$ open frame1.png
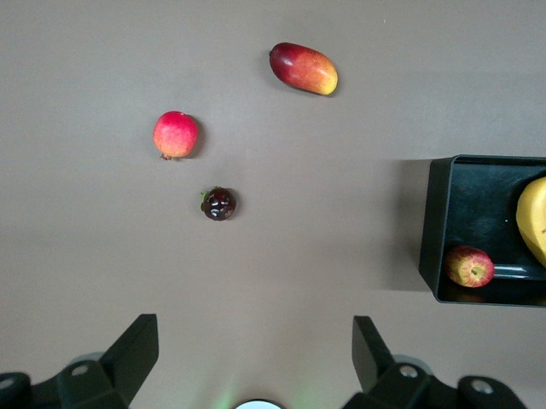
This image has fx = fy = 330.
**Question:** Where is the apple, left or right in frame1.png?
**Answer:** right

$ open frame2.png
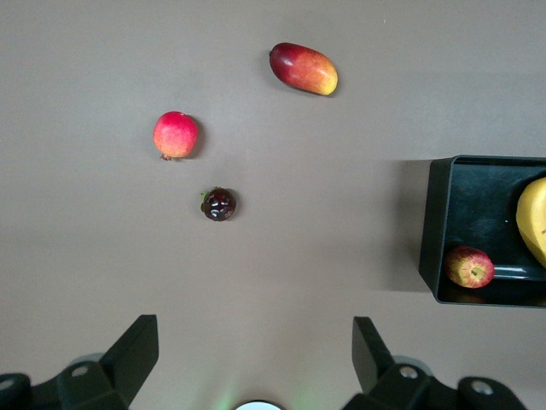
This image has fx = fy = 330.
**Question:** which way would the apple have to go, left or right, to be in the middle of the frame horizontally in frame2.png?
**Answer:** left

